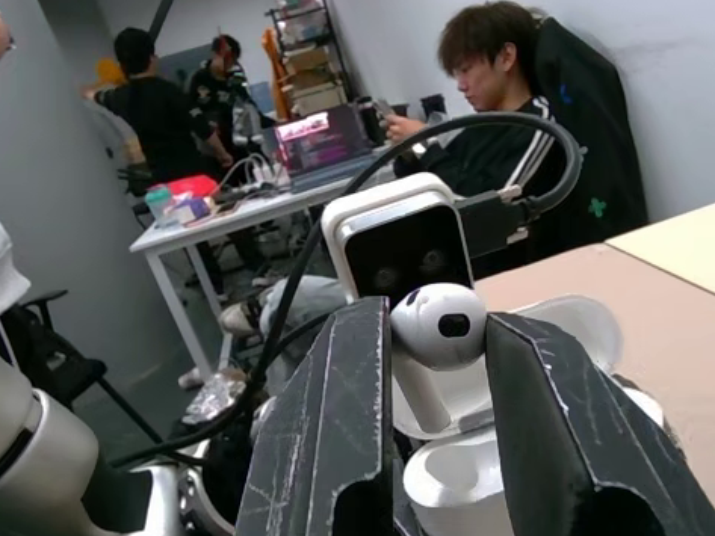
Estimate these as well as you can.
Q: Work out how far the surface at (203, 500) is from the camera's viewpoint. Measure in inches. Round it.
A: 13
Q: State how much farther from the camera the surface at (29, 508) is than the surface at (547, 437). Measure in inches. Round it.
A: 8
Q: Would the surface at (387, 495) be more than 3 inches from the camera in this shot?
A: no
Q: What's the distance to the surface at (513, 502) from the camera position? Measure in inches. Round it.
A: 3
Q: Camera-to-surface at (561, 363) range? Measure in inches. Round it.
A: 3
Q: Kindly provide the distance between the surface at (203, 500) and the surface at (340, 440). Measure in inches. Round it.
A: 12
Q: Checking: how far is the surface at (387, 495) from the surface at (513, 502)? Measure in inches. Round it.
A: 1
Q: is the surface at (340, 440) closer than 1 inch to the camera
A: no
